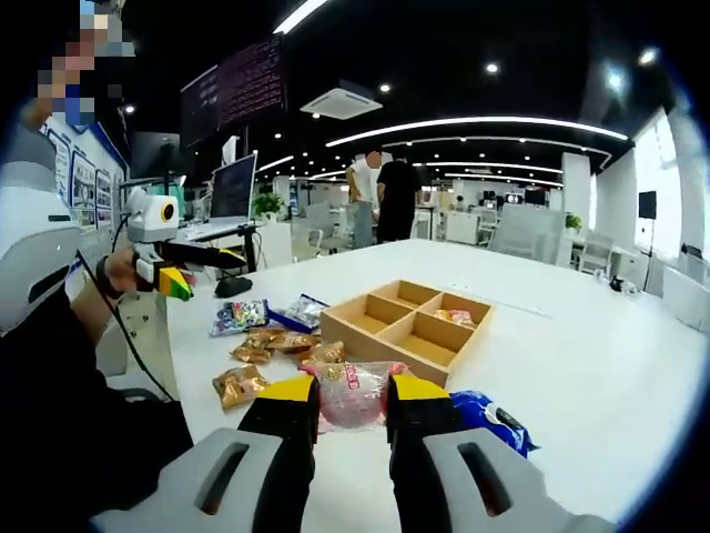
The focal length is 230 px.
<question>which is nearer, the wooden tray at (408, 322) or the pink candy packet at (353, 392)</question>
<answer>The pink candy packet.</answer>
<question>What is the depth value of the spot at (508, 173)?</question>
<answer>Close to 4808mm.</answer>
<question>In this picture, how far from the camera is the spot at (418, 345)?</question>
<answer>Somewhere near 319mm.</answer>
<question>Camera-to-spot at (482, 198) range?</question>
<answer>Approximately 4985mm.</answer>
